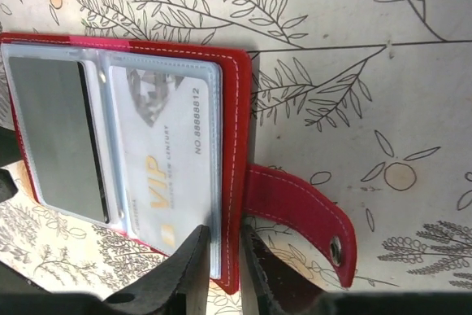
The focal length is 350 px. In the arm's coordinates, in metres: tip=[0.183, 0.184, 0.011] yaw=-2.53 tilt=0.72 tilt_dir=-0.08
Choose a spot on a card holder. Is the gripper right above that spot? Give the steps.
Card holder: at (264, 193)
Going straight down, the gripper lands at: (223, 232)
Gap right in the image ≈ 0.016 m
Gap up in the image ≈ 0.022 m
Image right, in the arm's axes = (cos(yaw), sin(yaw)) = (cos(-2.53), sin(-2.53)) = (-0.819, -0.574)
Image up, in the arm's axes = (-sin(yaw), cos(yaw)) = (0.574, -0.819)
Move = gap right * image right + gap up * image up = 0.016 * (-0.819, -0.574) + 0.022 * (0.574, -0.819) = (0.000, -0.027) m
Target = tip + move = (0.183, 0.184) + (0.000, -0.027) = (0.183, 0.157) m
Length of the move = sqrt(0.000^2 + (-0.027)^2) = 0.027 m
Lined up (within 0.02 m)? 0.027 >= 0.02, so no
